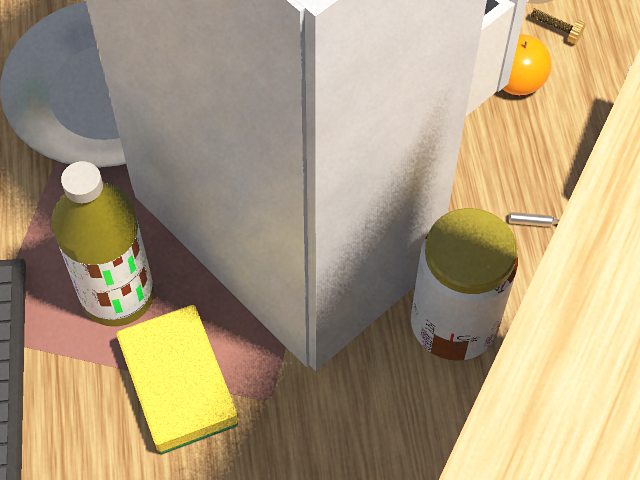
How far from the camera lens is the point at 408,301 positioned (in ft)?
3.689

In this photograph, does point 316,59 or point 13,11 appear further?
point 13,11

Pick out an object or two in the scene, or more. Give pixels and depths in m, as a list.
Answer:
- bottle [102, 247]: 0.989 m
- sponge [177, 379]: 1.056 m

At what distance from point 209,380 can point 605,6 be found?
58.3 cm

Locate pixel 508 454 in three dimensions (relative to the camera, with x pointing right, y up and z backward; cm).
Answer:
(6.5, -7.4, -42.7)

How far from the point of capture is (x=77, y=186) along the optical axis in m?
0.950

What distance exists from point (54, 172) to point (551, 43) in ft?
1.692

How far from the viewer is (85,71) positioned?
1243 millimetres

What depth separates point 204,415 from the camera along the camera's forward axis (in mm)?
1041

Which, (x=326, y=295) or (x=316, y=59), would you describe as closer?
(x=316, y=59)

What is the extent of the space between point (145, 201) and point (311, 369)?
0.226m

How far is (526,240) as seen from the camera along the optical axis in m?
1.155

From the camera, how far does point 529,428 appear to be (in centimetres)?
43.2

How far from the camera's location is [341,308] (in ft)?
3.362

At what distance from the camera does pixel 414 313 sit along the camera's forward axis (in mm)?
1079

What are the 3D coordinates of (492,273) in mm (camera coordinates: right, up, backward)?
(136, -26, -977)

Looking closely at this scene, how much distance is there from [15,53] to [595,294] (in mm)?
896

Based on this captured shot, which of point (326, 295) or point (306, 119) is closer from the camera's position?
point (306, 119)
